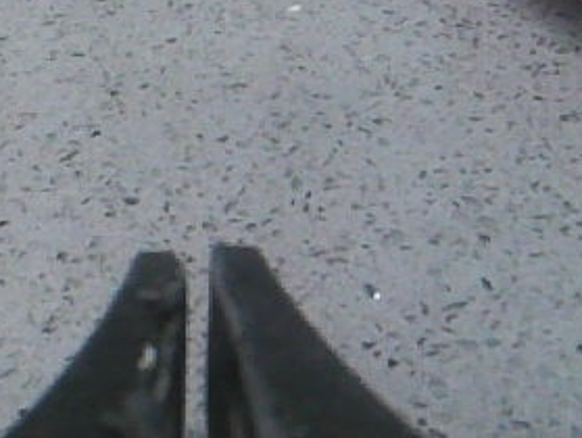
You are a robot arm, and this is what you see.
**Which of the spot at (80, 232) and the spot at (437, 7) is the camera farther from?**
The spot at (437, 7) is farther.

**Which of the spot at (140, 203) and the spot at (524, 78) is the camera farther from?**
The spot at (524, 78) is farther.

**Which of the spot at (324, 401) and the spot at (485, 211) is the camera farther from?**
The spot at (485, 211) is farther.

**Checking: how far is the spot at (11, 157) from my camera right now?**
About 0.205 m from the camera.

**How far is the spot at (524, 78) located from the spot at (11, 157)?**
Around 0.116 m.

